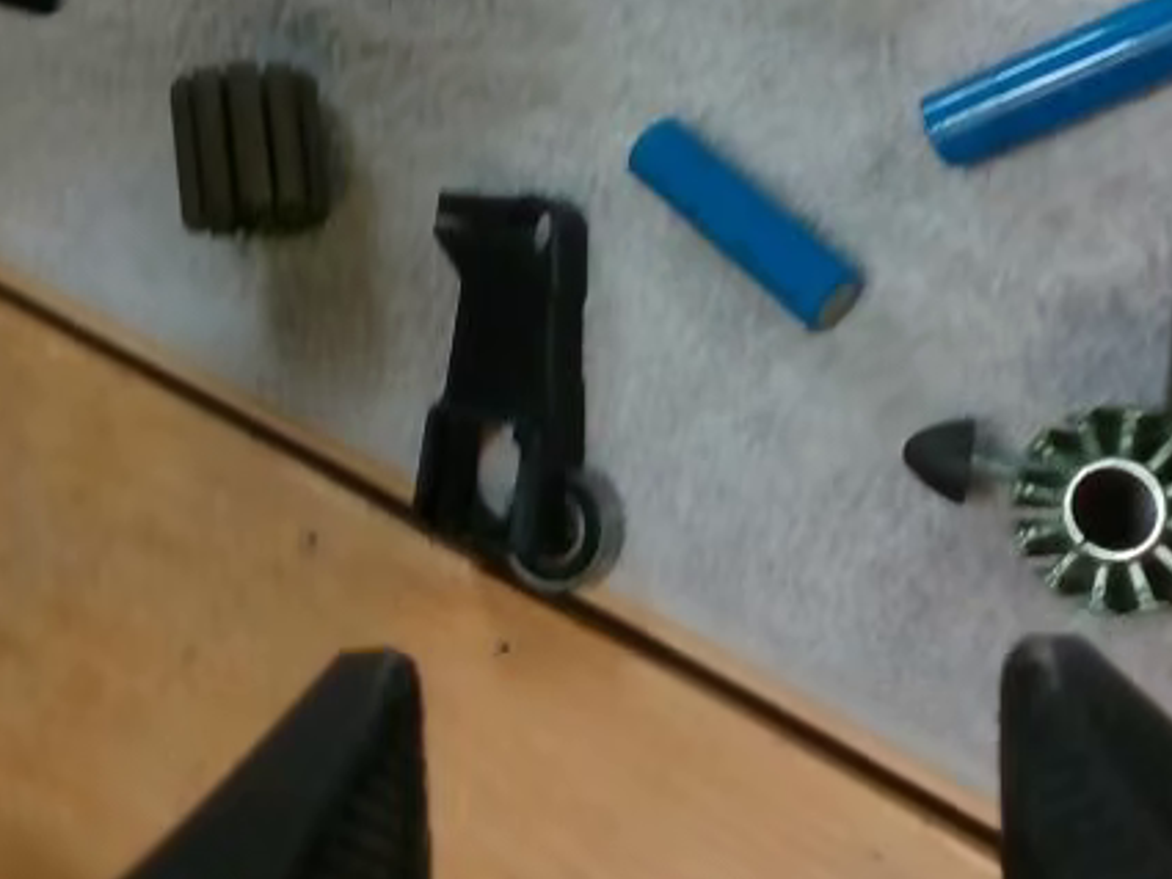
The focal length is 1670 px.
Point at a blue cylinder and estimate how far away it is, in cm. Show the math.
Position in the image: (1170, 34)
Opposite edges: (1059, 36), (1093, 114)
Span in pixels = √((1093 − 1059)² + (114 − 36)²) = 85 px
Real span ≈ 1.8 cm
Depth = focal length × real span / span in pixels = 1670 × 1.8 / 85 = 35.4 cm
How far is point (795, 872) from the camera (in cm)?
38.3
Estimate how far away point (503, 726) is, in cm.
42.8
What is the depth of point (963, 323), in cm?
37.9
